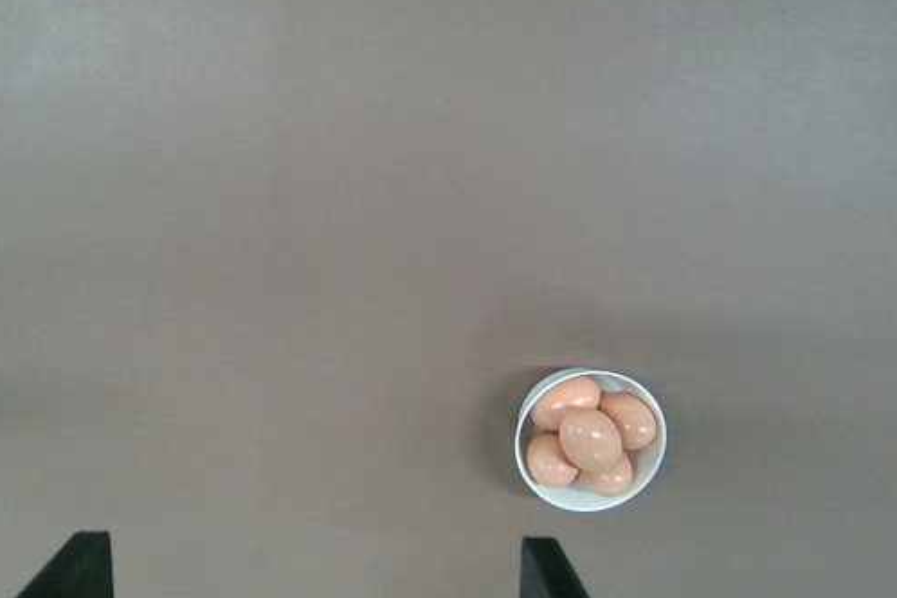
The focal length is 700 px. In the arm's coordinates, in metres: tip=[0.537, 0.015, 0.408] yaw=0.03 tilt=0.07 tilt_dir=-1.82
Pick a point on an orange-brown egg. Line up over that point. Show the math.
Orange-brown egg: at (550, 465)
Where the gripper would land: (360, 277)
Error right in the picture ≈ 0.147 m
Error up in the picture ≈ -0.142 m
Picture right, in the arm's axes = (cos(yaw), sin(yaw)) = (cos(0.03), sin(0.03)) = (1.000, 0.030)
Picture up, in the arm's axes = (-sin(yaw), cos(yaw)) = (-0.030, 1.000)
Move = error right * picture right + error up * picture up = 0.147 * (1.000, 0.030) + (-0.142) * (-0.030, 1.000) = (0.151, -0.138) m
Goal = tip + move = (0.537, 0.015) + (0.151, -0.138) = (0.688, -0.123) m
Distance to move = sqrt(0.151^2 + (-0.138)^2) = 0.205 m
Lined up already (within 0.02 m)? 0.205 >= 0.02, so no
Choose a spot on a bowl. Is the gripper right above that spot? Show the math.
Bowl: at (573, 498)
Where the gripper would land: (360, 277)
Error right in the picture ≈ 0.171 m
Error up in the picture ≈ -0.177 m
Picture right, in the arm's axes = (cos(yaw), sin(yaw)) = (cos(0.03), sin(0.03)) = (1.000, 0.030)
Picture up, in the arm's axes = (-sin(yaw), cos(yaw)) = (-0.030, 1.000)
Move = error right * picture right + error up * picture up = 0.171 * (1.000, 0.030) + (-0.177) * (-0.030, 1.000) = (0.176, -0.172) m
Goal = tip + move = (0.537, 0.015) + (0.176, -0.172) = (0.713, -0.157) m
Distance to move = sqrt(0.176^2 + (-0.172)^2) = 0.246 m
Lined up (within 0.02 m)? 0.246 >= 0.02, so no
